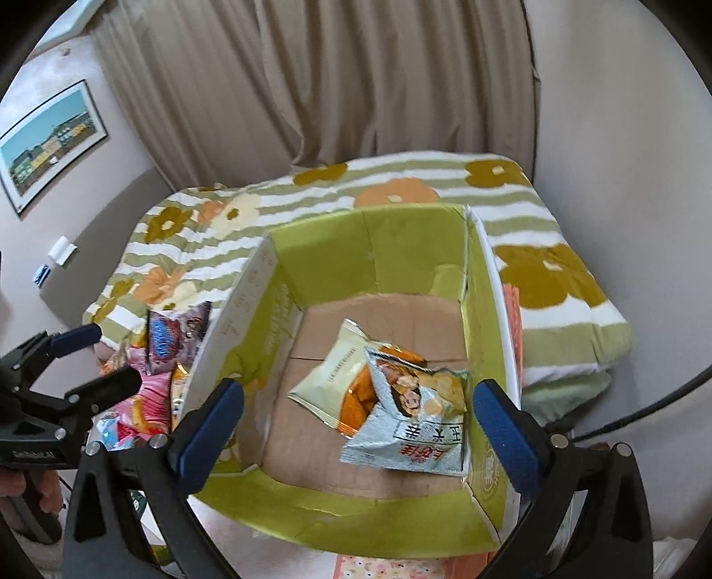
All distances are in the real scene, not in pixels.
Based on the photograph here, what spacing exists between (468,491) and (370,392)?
133mm

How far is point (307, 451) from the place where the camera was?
0.836 feet

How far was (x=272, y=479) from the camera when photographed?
238mm

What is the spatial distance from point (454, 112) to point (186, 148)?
152.6 cm

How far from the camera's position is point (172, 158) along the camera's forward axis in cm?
126.2

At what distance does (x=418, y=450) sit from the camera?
0.606ft

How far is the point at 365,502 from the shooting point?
203mm

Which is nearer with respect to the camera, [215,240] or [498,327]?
[498,327]

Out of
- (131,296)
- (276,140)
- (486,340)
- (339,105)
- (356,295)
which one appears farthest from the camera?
(276,140)

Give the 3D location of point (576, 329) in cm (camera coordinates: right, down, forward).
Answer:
(38.6, 4.5, 36.5)

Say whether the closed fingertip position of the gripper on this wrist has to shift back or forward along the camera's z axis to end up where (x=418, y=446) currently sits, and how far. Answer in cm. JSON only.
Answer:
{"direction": "forward", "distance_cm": 5.5}

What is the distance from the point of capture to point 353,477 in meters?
0.23

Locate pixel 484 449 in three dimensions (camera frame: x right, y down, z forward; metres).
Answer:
(0.095, 0.109, 0.168)

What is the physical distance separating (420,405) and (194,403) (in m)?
0.19

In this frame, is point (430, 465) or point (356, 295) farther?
point (356, 295)

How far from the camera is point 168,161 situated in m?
1.27

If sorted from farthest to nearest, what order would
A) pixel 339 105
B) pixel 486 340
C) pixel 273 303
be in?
1. pixel 339 105
2. pixel 273 303
3. pixel 486 340

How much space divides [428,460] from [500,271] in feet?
1.50

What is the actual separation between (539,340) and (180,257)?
4.300 ft

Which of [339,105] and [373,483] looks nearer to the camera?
[373,483]

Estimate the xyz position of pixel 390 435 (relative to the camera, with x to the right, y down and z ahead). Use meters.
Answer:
(0.025, 0.098, 0.186)

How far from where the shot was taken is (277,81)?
849 mm

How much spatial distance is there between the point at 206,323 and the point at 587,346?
647mm

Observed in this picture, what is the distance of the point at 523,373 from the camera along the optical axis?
400 mm

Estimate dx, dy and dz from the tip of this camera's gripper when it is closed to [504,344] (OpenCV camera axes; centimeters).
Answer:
(9.6, -1.0, 3.1)

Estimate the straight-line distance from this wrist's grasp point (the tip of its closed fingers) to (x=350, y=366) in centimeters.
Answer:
12.8

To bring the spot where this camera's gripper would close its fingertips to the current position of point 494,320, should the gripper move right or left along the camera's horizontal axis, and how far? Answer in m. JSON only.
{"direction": "right", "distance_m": 0.100}
